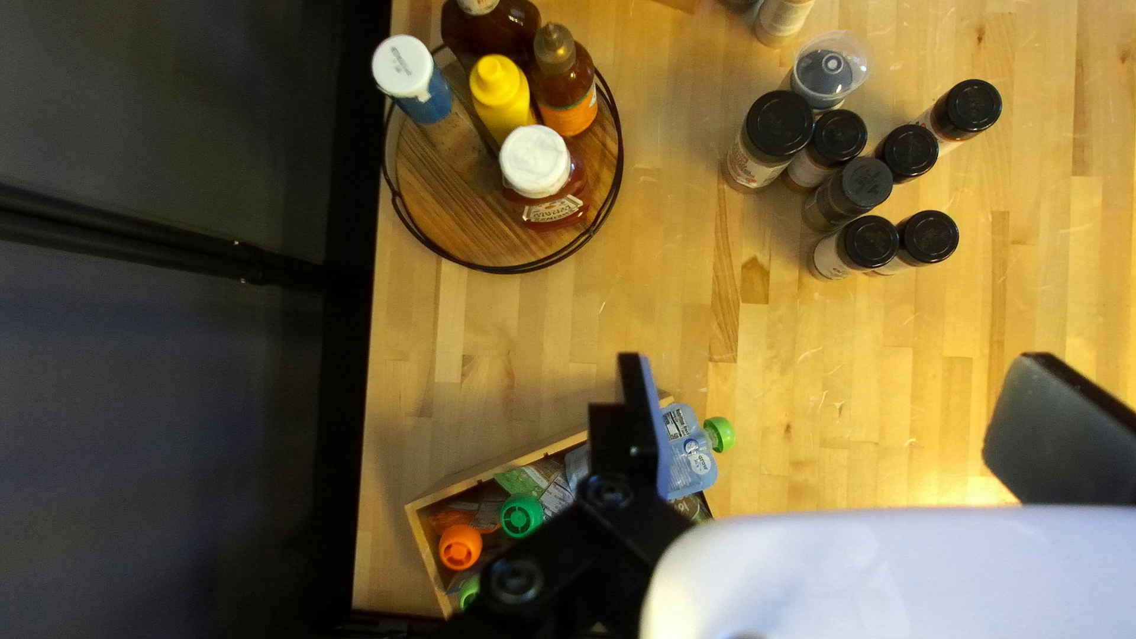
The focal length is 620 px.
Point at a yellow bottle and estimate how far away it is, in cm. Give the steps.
Position in the image: (499, 85)
Edges: (476, 109), (526, 79)
Size in the image = √((526 − 476)² + (109 − 79)²) = 58 px
Real size ≈ 4.7 cm
Depth = focal length × real size ÷ size in the image = 620 × 4.7 ÷ 58 = 50.2 cm
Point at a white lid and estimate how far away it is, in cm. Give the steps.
Position in the image: (534, 158)
Edges: (526, 126), (544, 197)
Size in the image = √((544 − 526)² + (197 − 126)²) = 73 px
Real size ≈ 5.5 cm
Depth = focal length × real size ÷ size in the image = 620 × 5.5 ÷ 73 = 46.7 cm
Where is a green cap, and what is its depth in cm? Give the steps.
Position in the image: (522, 513)
Edges: (505, 530), (536, 499)
Size in the image = √((536 − 505)² + (530 − 499)²) = 44 px
Real size ≈ 3.3 cm
Depth = focal length × real size ÷ size in the image = 620 × 3.3 ÷ 44 = 46.5 cm
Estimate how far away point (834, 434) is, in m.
0.616
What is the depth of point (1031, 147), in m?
0.608
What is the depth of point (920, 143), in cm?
51.2
